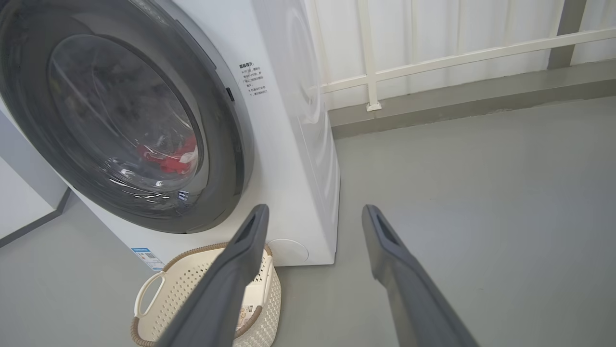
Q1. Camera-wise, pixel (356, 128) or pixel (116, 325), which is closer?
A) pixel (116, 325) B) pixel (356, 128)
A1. A

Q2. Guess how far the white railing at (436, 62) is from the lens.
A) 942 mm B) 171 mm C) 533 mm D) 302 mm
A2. A

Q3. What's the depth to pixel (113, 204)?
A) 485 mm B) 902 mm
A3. A

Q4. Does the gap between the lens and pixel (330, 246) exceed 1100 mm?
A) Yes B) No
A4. B

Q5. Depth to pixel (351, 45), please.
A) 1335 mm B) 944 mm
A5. B

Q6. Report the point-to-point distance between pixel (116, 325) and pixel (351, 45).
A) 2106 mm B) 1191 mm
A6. B

